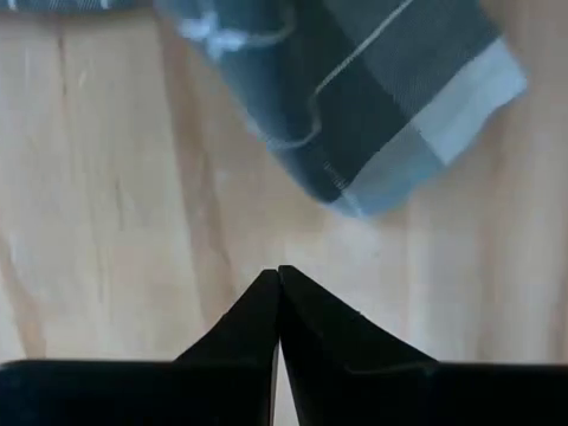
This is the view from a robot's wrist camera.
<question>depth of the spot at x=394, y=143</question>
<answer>roughly 14.0cm</answer>
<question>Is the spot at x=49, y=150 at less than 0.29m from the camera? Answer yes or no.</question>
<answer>yes</answer>
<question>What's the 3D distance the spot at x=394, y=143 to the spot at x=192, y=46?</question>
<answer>roughly 8.0cm</answer>
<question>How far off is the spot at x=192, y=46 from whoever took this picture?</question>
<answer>roughly 13.4cm</answer>
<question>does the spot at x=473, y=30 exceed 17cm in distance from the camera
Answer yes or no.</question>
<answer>no</answer>
